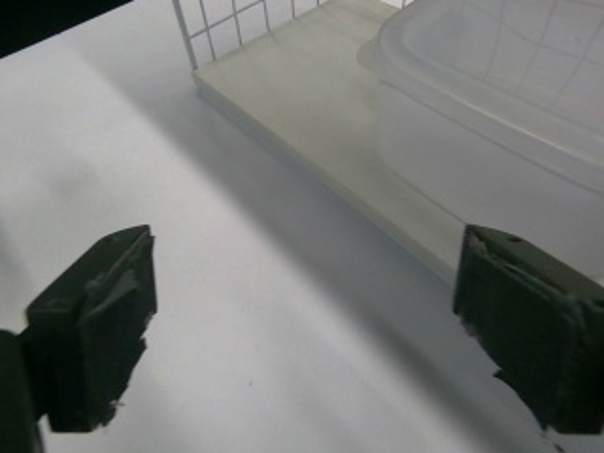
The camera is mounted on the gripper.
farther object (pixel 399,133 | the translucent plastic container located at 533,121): pixel 399,133
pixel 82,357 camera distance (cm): 6
